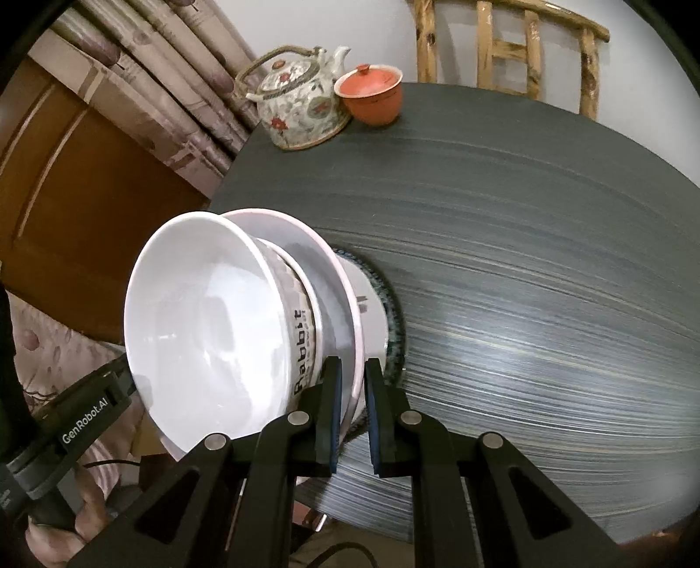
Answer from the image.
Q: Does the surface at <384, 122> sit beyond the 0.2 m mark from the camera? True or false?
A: True.
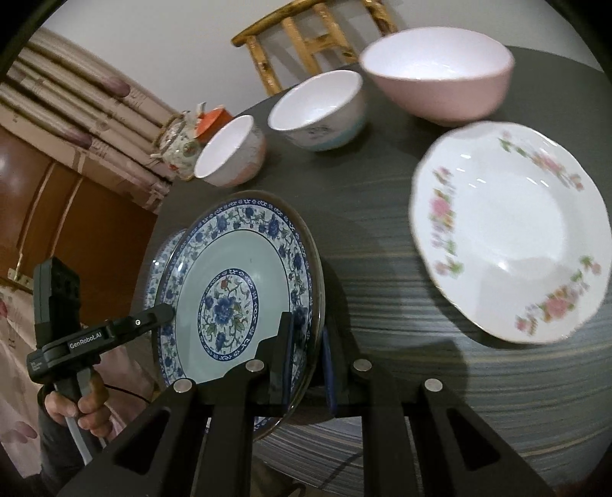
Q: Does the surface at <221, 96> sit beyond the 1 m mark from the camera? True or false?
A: False.
